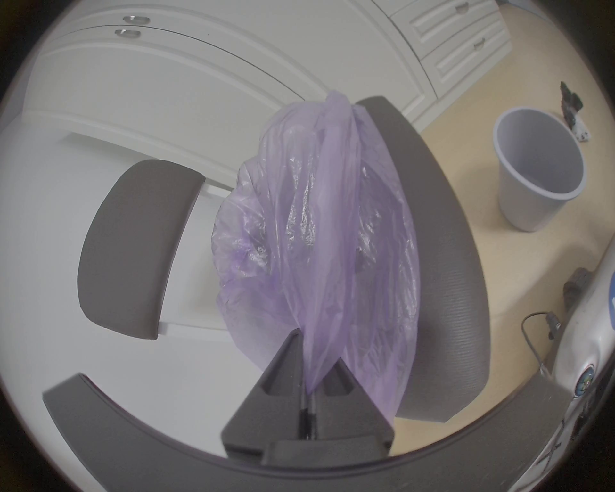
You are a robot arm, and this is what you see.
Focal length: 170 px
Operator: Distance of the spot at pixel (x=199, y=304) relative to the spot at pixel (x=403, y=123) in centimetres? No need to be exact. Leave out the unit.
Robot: 66
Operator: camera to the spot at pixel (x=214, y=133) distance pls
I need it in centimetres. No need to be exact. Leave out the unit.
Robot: 42
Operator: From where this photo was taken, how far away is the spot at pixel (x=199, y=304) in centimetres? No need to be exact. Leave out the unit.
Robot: 47
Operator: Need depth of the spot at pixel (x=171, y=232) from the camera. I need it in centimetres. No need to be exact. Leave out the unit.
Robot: 27
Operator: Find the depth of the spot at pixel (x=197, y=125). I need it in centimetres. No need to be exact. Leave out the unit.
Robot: 38
